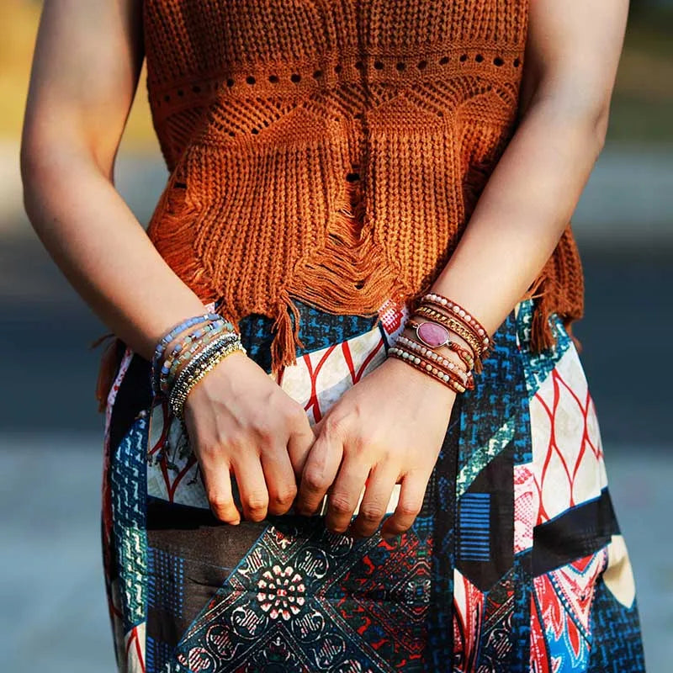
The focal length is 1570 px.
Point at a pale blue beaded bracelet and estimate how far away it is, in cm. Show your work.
Pixel: (170, 338)
Endpoints: (151, 384), (204, 313)
Apparent size = sqrt((204 - 151)^2 + (384 - 313)^2) = 89 px
Actual size ≈ 5.7 cm
Distance = focal length * actual size / apparent size = 1570 * 5.7 / 89 = 100.6 cm
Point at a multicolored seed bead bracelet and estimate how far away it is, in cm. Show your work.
Pixel: (202, 368)
Endpoints: (170, 404), (235, 333)
Apparent size = sqrt((235 - 170)^2 + (404 - 333)^2) = 96 px
Actual size ≈ 6.2 cm
Distance = focal length * actual size / apparent size = 1570 * 6.2 / 96 = 101.4 cm
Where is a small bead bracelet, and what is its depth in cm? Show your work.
Pixel: (437, 365)
Endpoints: (395, 344), (474, 385)
Apparent size = sqrt((474 - 395)^2 + (385 - 344)^2) = 89 px
Actual size ≈ 5.6 cm
Distance = focal length * actual size / apparent size = 1570 * 5.6 / 89 = 98.8 cm
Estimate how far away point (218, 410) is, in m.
1.00
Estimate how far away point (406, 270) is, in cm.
105.1
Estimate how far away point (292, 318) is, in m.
1.04
